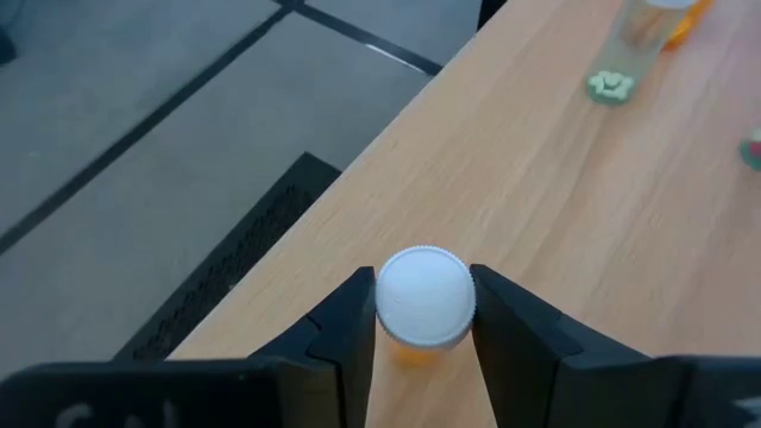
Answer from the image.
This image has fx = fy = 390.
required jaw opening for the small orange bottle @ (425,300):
1.0 inches
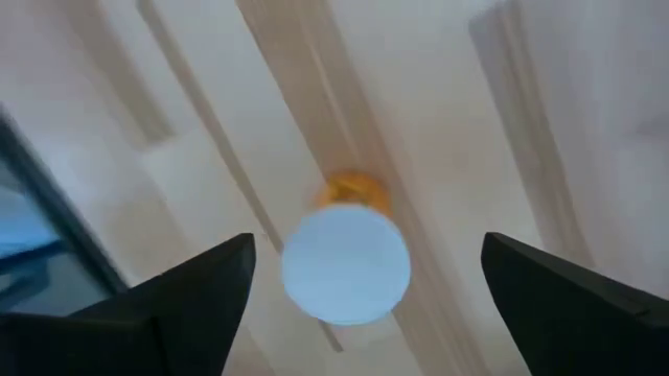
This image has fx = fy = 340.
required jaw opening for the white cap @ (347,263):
1.8 inches
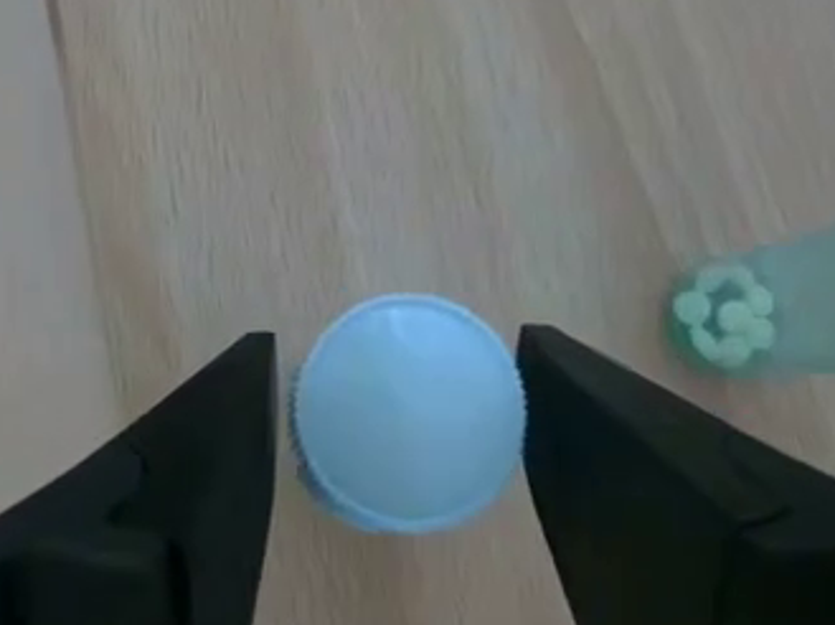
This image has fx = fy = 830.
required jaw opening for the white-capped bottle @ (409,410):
1.0 inches
